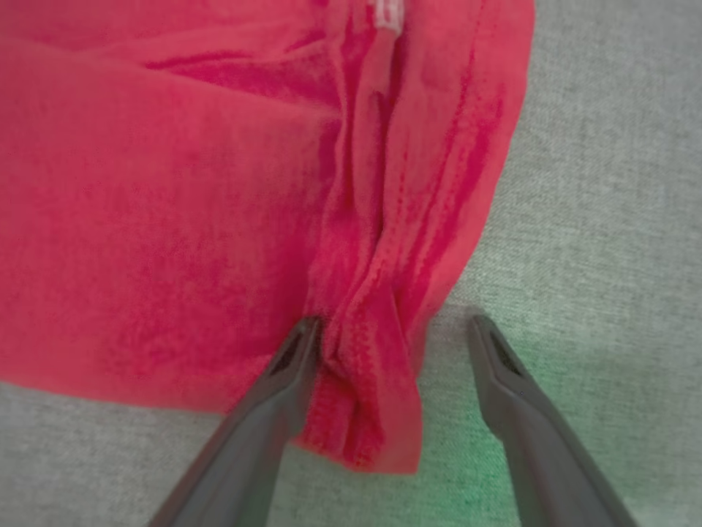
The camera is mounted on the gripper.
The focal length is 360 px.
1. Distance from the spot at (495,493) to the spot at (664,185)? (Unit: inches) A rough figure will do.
4
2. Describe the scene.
A piece of red fabric with stitched seams, possibly a garment, lies bunched up on a grey woven-looking surface. Two dark gripper fingers reach in from the bottom of the view, one on each side of a gathered end of the fabric. A faint green tint shows on the surface at the lower right.
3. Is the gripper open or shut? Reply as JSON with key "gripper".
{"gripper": "open"}
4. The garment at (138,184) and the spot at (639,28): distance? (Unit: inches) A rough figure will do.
6
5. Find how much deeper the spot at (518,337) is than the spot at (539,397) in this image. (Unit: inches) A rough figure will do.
1
